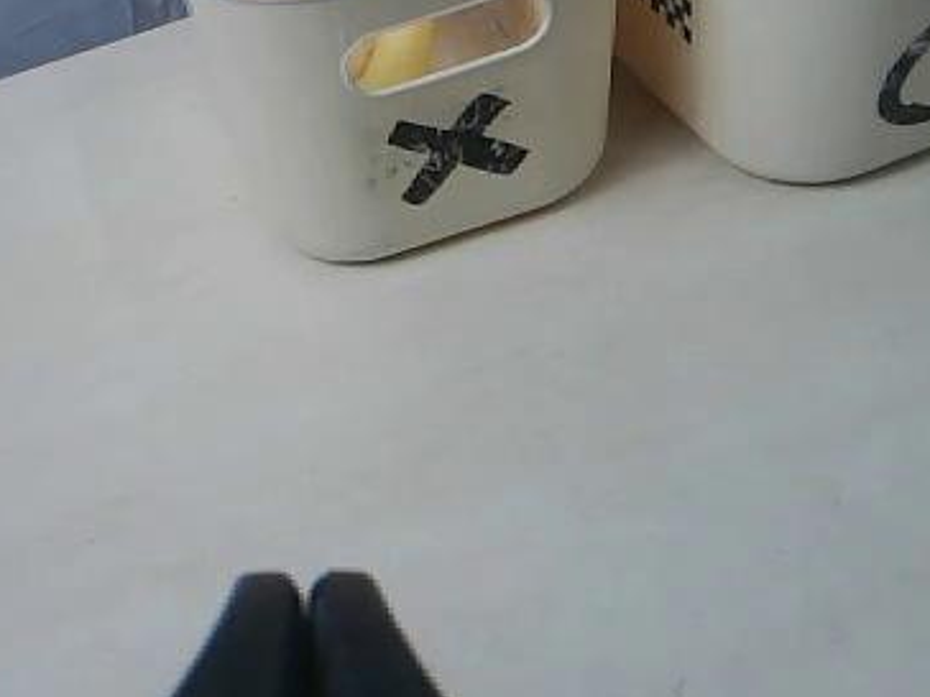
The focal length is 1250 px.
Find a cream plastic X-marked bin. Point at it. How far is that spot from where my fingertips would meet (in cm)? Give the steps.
Where the fingertips would meet: pixel (312, 659), depth ~ 12.0 cm
Cream plastic X-marked bin: pixel (353, 172), depth ~ 49.9 cm
Forward = object depth - fingertip depth = 49.9 - 12.0 = 37.9 cm
Right of the fingertips ~ 2.2 cm
Down from the fingertips ~ -9.2 cm
Straight-line distance = sqrt(forward**2 + right**2 + down**2) = sqrt(37.9**2 + 2.2**2 + (-9.2)**2) = 39.1 cm
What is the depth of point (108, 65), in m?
0.695
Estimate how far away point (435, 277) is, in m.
0.534
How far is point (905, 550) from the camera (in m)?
0.409
